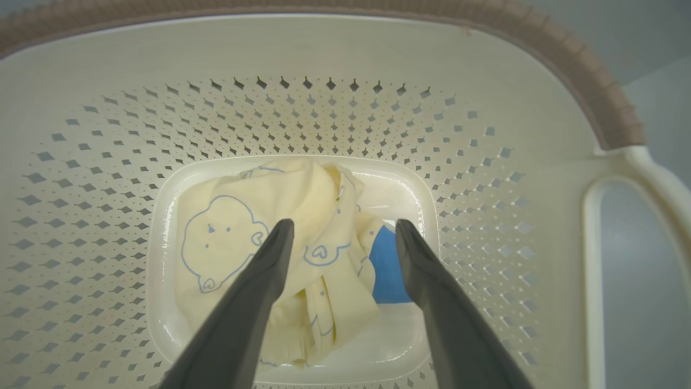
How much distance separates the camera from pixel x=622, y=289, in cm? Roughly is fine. Looks like 25 cm.
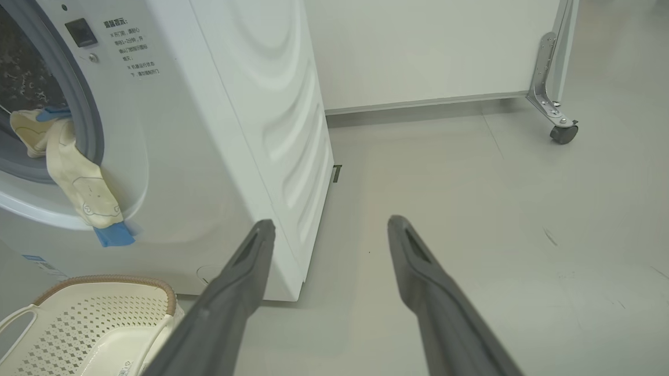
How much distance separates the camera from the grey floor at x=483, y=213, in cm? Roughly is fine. Looks like 60 cm.
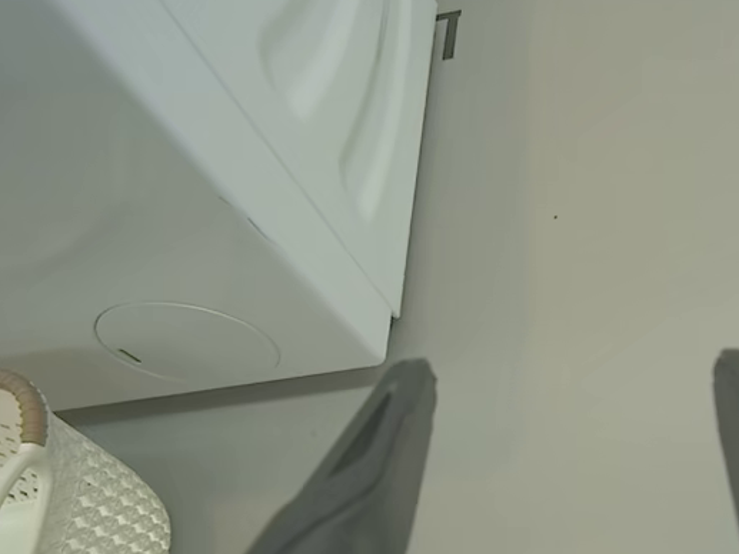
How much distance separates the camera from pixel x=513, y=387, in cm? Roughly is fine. Looks like 47 cm.
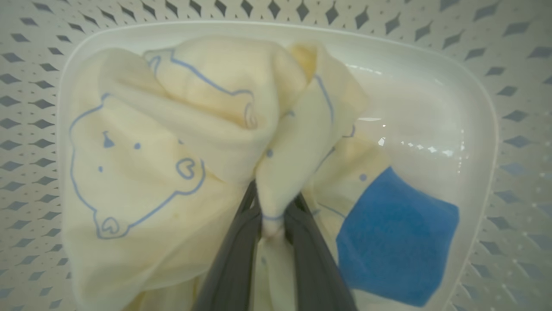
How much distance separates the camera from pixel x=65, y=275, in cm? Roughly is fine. Looks like 16 cm.
